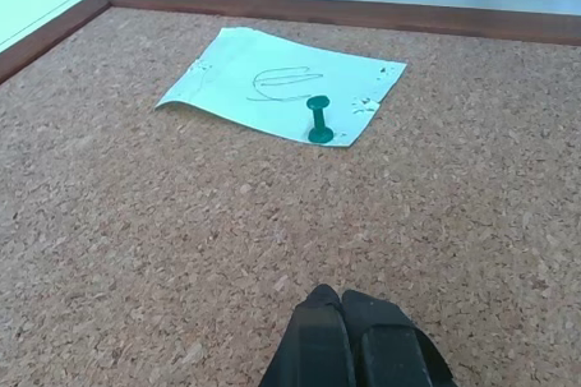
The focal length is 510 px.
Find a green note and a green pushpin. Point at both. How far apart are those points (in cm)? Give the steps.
Green note: pixel (279, 81), depth ≈ 17.6 cm
Green pushpin: pixel (321, 123), depth ≈ 15.0 cm
Offset in the image plane ≈ 2.6 cm
Depth offset = 17.6 − 15.0 = 2.6 cm
Total distance = √(offset in the image plane² + depth offset²) = √(2.6² + 2.6²) = 3.7 cm
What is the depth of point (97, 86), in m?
0.188
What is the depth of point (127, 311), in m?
0.116
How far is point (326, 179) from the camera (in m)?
0.140
